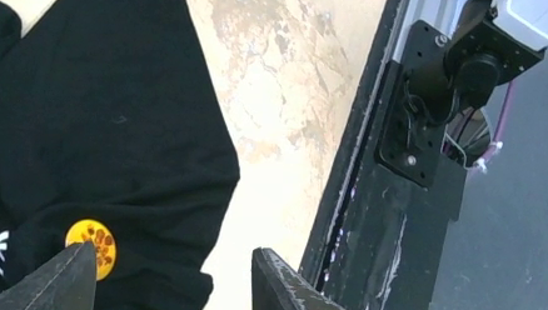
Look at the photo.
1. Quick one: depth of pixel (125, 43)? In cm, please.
46.3
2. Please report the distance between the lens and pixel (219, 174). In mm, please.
458
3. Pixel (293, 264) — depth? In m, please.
0.483
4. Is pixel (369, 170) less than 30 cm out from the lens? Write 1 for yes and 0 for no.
0
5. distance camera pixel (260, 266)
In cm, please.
12.6
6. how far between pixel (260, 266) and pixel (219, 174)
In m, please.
0.334
